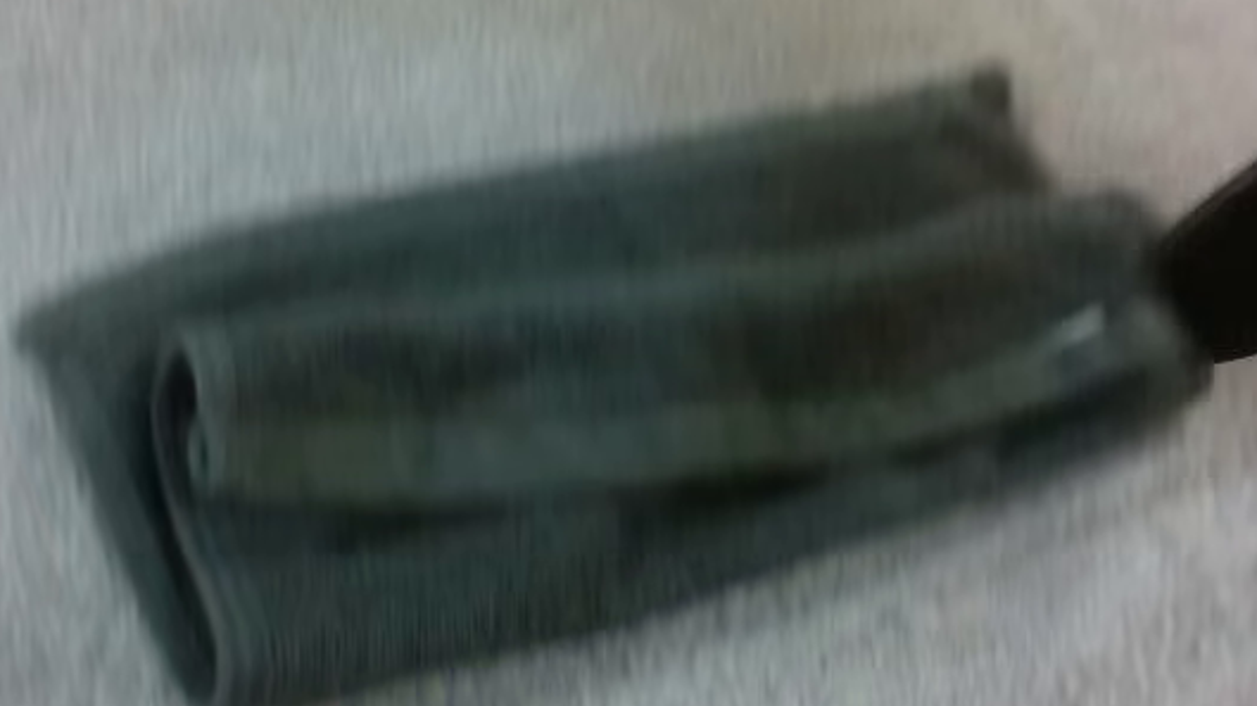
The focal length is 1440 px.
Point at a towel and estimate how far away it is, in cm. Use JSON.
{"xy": [466, 421], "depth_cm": 31.4}
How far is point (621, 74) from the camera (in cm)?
39.1
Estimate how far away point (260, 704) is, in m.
0.29
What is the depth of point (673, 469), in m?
0.33
